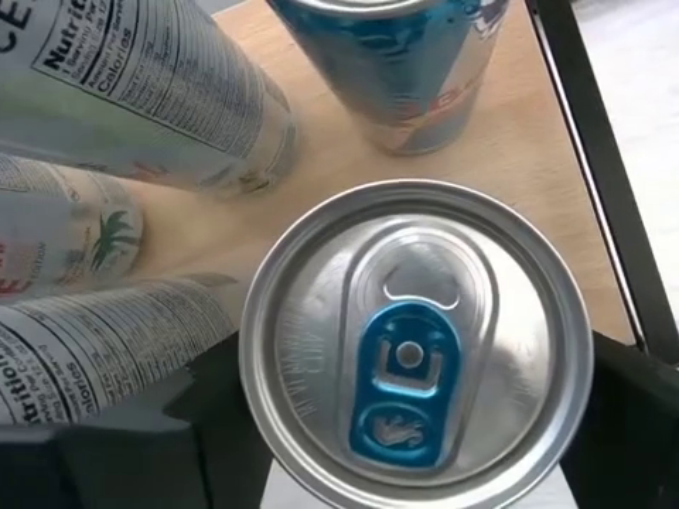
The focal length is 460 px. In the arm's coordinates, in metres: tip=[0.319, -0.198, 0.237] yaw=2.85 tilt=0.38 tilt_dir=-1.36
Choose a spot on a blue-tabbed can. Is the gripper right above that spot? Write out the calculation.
Blue-tabbed can: at (418, 355)
Spot straight below the gripper: (418, 332)
Offset right in the picture: about 0.004 m
Offset up in the picture: about 0.002 m
Picture right, in the arm's axes = (cos(yaw), sin(yaw)) = (cos(2.85), sin(2.85)) = (-0.958, 0.287)
Picture up, in the arm's axes = (-sin(yaw), cos(yaw)) = (-0.287, -0.958)
Move = offset right * picture right + offset up * picture up = 0.004 * (-0.958, 0.287) + 0.002 * (-0.287, -0.958) = (-0.004, -0.001) m
Target = tip + move = (0.319, -0.198) + (-0.004, -0.001) = (0.315, -0.199) m
Length of the move = sqrt((-0.004)^2 + (-0.001)^2) = 0.004 m
Lined up (within 0.02 m)? 0.004 < 0.02, so yes
